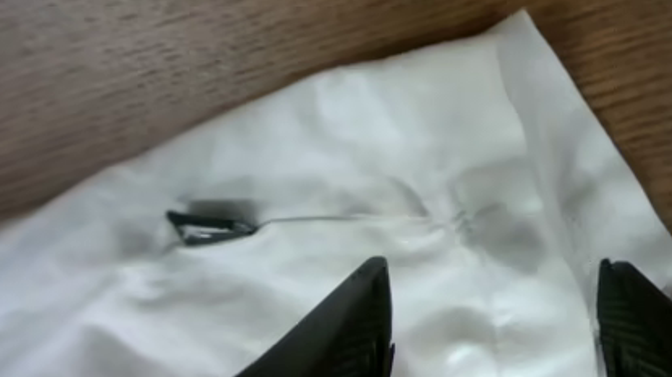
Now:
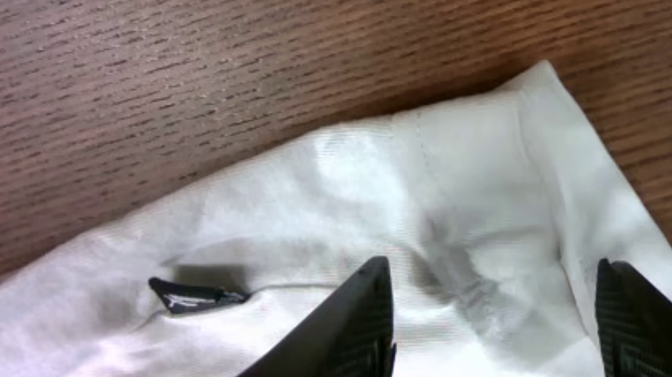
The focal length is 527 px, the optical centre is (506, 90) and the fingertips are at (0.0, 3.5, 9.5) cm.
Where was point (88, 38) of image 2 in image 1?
out of view
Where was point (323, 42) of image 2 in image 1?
out of view
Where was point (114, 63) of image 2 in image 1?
[124, 17]
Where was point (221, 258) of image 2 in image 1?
[230, 193]
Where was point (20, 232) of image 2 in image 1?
[40, 176]
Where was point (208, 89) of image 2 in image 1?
[213, 41]
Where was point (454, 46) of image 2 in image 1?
out of view
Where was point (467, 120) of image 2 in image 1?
[453, 66]
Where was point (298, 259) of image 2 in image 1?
[301, 195]
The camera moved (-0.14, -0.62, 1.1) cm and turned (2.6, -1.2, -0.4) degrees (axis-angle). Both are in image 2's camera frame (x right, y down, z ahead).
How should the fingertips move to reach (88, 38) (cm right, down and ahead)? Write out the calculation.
In image 1: out of view, so can't triangulate
Estimated depth: about 10.9 cm
Right of the camera: about -8.8 cm
Down from the camera: about -1.1 cm
From the fingertips = (right, down, depth) - fingertips = (-8.8, -1.1, 10.9) - (0.0, 3.5, 9.5) = (-8.8, -4.6, 1.4) cm
Would the fingertips close on that exact spot? no
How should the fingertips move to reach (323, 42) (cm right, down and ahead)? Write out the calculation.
In image 1: out of view, so can't triangulate
Estimated depth: about 10.9 cm
Right of the camera = (x - centre x) * depth / focal length = (323 - 506) * 10.9 / 527 = -3.8 cm
Down from the camera = (y - centre y) * depth / focal length = (42 - 90) * 10.9 / 527 = -1.0 cm
From the fingertips = (right, down, depth) - fingertips = (-3.8, -1.0, 10.9) - (0.0, 3.5, 9.5) = (-3.8, -4.5, 1.4) cm
Would the fingertips close on that exact spot? no
